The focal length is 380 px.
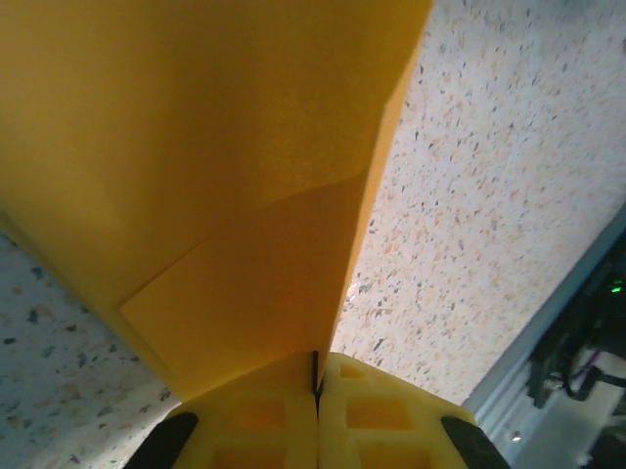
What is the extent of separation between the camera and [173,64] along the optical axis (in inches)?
2.70

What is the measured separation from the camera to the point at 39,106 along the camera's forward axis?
5.8cm

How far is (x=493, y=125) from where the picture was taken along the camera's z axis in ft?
0.477

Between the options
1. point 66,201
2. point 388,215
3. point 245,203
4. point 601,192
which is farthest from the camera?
point 601,192

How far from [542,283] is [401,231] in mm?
164

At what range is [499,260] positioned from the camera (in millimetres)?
186

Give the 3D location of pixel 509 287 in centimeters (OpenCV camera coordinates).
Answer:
(10.6, 2.9, 20.5)

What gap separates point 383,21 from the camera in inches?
3.73

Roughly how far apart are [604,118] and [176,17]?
253 mm

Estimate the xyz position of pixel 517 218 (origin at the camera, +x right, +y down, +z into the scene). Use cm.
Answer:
(10.1, -0.8, 18.6)

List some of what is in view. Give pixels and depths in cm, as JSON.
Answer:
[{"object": "folded orange paper plane", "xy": [225, 176], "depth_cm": 8.1}]

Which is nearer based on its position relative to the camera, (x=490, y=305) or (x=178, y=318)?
(x=178, y=318)

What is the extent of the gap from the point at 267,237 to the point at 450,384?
0.500 feet

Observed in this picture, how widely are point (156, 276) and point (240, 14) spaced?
55 mm

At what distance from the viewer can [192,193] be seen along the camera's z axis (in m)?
0.077

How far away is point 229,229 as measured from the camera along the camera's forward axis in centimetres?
8.5

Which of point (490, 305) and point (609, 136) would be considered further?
point (609, 136)

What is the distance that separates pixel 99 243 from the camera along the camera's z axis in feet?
0.227
